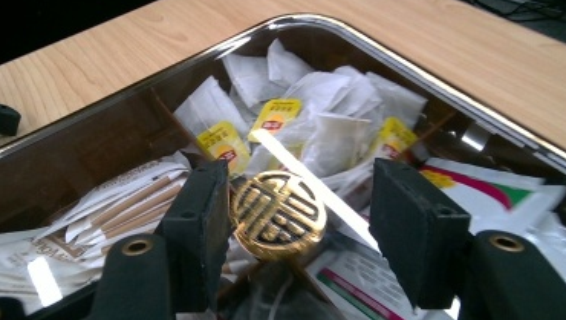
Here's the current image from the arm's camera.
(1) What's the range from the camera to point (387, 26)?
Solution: 12.9 inches
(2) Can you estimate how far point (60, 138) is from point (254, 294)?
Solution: 5.3 inches
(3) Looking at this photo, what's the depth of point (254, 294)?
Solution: 5.0 inches
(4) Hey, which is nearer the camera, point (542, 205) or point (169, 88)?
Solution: Point (542, 205)
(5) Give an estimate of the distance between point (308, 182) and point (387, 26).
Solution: 10.4 inches
